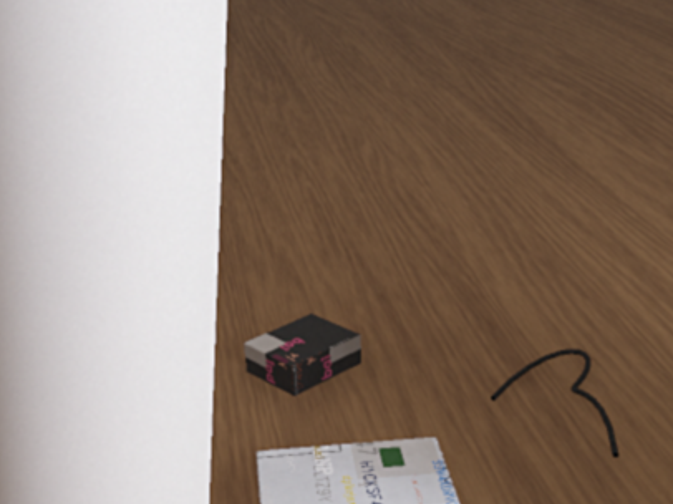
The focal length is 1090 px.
(1) Find the distance between the surface at x=193, y=332 and the camera.
Solution: The estimated depth of the surface at x=193, y=332 from the camera is 28.6 cm.
(2) Depth reading at the surface at x=48, y=433?
Solution: The surface at x=48, y=433 lies at roughly 27.0 cm from the camera.
(3) Which is closer to where the photo was taken from, the surface at x=257, y=430 or the surface at x=101, y=430?
Solution: The surface at x=257, y=430 and the surface at x=101, y=430 differ in depth, and the closer of them is the surface at x=101, y=430.
(4) closer one? the surface at x=428, y=239 / the surface at x=415, y=5
Solution: Measured from the camera, the closer of the surface at x=428, y=239 and the surface at x=415, y=5 is the surface at x=428, y=239.
(5) Please determine how far apart the surface at x=415, y=5 and the surface at x=332, y=335 are.
Solution: From the surface at x=415, y=5 to the surface at x=332, y=335 it is 170.1 cm.
(6) Find the distance between the surface at x=332, y=335 and the camera.
Solution: Looking through the camera, the surface at x=332, y=335 is about 96.9 cm away.
